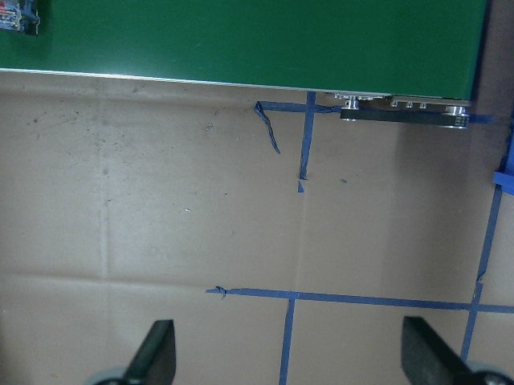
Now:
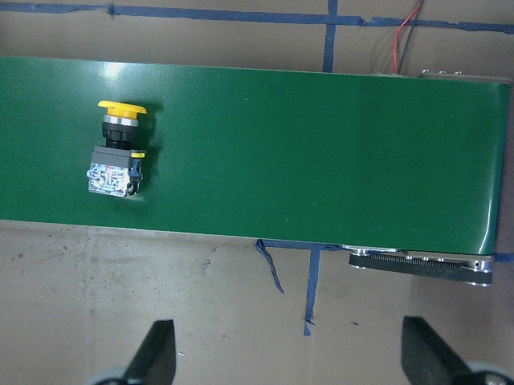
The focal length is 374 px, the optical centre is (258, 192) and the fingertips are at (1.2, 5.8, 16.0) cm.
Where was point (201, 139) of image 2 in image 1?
out of view
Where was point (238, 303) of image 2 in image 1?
[239, 163]
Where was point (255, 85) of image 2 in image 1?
out of view
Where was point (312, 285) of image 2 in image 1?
[306, 145]
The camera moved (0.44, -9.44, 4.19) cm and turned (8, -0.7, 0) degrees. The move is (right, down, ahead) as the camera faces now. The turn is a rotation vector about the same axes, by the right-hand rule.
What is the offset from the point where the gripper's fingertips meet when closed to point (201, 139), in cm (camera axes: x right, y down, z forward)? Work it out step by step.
In image 1: out of view, so can't triangulate
Estimated depth ~ 33.5 cm
Right of the camera = (x - centre x) * depth / focal length = (201 - 258) * 33.5 / 374 = -5.1 cm
Down from the camera = (y - centre y) * depth / focal length = (139 - 192) * 33.5 / 374 = -4.7 cm
From the fingertips = (right, down, depth) - fingertips = (-5.1, -4.7, 33.5) - (1.2, 5.8, 16.0) = (-6.3, -10.5, 17.5) cm
If I closed now, would that point be between the fingertips? no
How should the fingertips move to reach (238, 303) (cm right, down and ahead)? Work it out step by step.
In image 1: (239, 163)
Lens distortion: small
Without the rotation = (239, 163) rotated by (-8, 0.7, 0) degrees = (244, 215)
Shift in y = 215 - 303 = -88 px
Pixels from centre = 215 - 192 = 23 px
Depth = (focal length * move down - pixels from centre * move ahead) / shift = (374 * (-9.44) - 23 * 4.19) / (-88) = (-3530.56 - 96.37) / (-88) = -3626.93 / (-88) = 41.2 cm
Right of the camera = (x - centre x) * depth / focal length = (238 - 258) * 41.2 / 374 = -2.2 cm
Down from the camera = (y - centre y) * depth / focal length = (303 - 192) * 41.2 / 374 = 12.2 cm
From the fingertips = (right, down, depth) - fingertips = (-2.2, 12.2, 41.2) - (1.2, 5.8, 16.0) = (-3.4, 6.4, 25.2) cm
If I closed now, would that point be between the fingertips? no
